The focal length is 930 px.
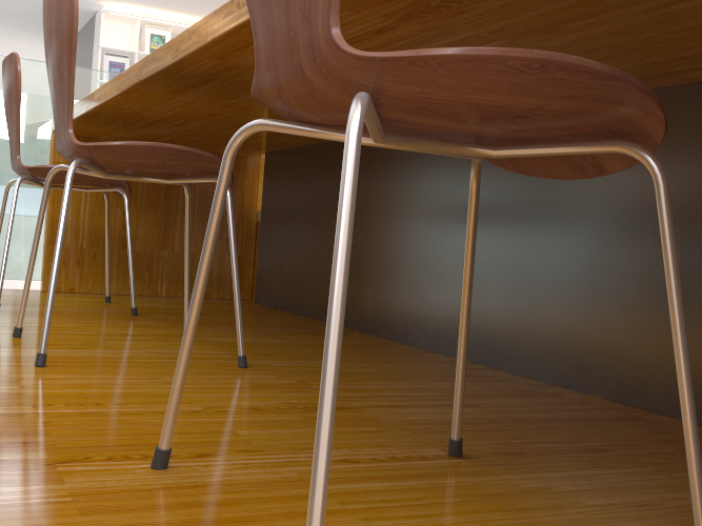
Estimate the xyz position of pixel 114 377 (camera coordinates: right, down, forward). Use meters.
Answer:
(-0.39, 0.19, 1.56)

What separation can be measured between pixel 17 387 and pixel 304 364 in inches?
24.4

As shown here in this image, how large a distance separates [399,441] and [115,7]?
28.3 ft

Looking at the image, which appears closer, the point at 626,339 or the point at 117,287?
the point at 626,339

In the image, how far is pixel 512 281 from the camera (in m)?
1.96

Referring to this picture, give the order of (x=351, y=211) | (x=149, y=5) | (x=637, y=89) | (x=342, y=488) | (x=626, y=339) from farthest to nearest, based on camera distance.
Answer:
(x=149, y=5) > (x=626, y=339) > (x=342, y=488) > (x=637, y=89) > (x=351, y=211)

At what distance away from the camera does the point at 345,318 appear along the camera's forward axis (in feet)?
8.92

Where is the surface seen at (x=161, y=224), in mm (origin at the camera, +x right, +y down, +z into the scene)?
(-691, -140, 3440)

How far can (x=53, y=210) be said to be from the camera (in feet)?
10.8

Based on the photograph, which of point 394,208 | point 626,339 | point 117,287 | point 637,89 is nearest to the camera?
point 637,89

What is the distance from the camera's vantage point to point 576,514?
910mm

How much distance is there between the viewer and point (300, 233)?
10.1 ft

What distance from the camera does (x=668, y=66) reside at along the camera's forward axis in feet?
4.66

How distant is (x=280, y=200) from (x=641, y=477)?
90.9 inches

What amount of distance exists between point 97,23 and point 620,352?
845 cm

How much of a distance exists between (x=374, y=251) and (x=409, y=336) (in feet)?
1.04

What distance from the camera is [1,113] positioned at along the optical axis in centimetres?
324

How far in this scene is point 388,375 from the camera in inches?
71.0

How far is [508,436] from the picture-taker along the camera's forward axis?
1282mm

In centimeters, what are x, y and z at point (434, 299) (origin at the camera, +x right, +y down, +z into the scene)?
(20, 9, 226)

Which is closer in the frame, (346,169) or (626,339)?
(346,169)

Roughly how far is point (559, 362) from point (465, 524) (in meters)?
0.99

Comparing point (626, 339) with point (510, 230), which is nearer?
point (626, 339)
